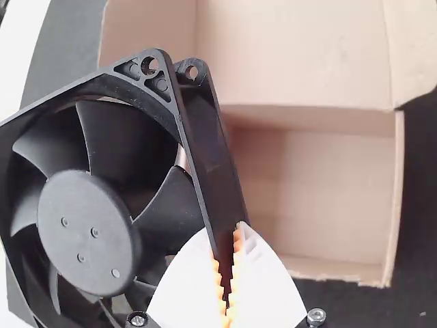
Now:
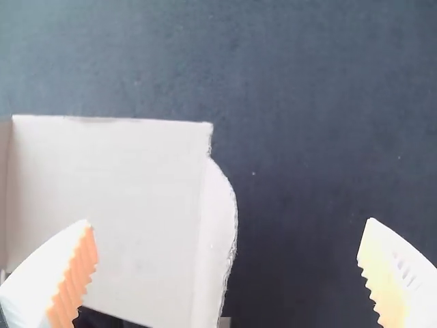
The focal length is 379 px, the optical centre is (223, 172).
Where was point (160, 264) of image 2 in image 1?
[360, 51]
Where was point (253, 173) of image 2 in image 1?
hidden
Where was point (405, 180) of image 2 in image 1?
out of view
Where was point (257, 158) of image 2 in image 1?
hidden
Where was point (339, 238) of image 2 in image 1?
out of view
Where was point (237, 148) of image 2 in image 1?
hidden
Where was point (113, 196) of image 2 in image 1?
[312, 10]
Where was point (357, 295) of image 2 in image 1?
out of view
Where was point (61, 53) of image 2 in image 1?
out of view
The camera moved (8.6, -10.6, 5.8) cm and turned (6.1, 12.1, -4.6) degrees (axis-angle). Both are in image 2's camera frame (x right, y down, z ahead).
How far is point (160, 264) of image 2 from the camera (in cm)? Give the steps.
Same point in image 1: (360, 51)
Lens distortion: too large to triangulate
Depth ≈ 20.6 cm
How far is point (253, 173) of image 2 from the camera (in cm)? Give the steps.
Same point in image 1: hidden, so can't triangulate
Depth ≈ 31.8 cm
